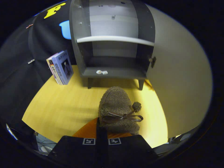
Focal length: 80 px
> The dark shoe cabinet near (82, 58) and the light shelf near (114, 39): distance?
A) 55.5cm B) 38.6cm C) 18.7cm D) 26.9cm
C)
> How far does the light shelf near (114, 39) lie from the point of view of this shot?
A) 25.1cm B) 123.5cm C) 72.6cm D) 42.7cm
A)
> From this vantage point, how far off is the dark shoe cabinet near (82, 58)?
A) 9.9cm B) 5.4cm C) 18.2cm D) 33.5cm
D)
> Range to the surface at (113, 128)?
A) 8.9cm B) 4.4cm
A)
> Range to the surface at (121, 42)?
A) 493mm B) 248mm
A)
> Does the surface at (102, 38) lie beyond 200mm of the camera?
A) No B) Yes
B)
